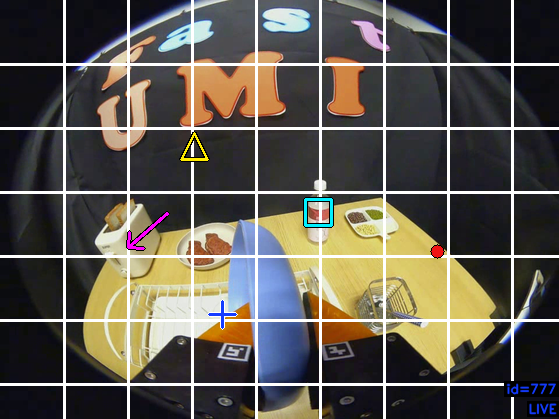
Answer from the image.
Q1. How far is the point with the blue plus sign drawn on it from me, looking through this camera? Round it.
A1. Its depth is about 0.31 m.

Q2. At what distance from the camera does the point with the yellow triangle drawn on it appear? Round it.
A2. Maybe 0.56 m.

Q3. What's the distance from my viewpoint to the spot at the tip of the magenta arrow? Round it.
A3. Estimated at 0.35 m.

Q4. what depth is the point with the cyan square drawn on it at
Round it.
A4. Close to 0.44 m.

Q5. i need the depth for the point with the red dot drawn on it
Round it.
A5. Roughly 0.39 m from the viewpoint.

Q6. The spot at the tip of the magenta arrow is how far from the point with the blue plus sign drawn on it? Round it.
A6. That's roughly 0.30 m.

